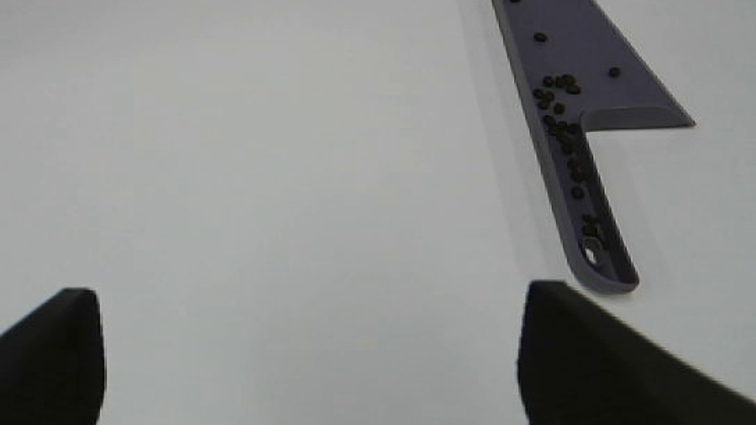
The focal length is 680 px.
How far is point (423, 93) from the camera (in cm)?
51.4
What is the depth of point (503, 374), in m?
0.372
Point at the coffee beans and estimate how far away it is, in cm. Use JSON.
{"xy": [559, 107], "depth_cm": 48.0}
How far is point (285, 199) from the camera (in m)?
0.457
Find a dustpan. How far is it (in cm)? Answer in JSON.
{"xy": [570, 45], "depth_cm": 52.3}
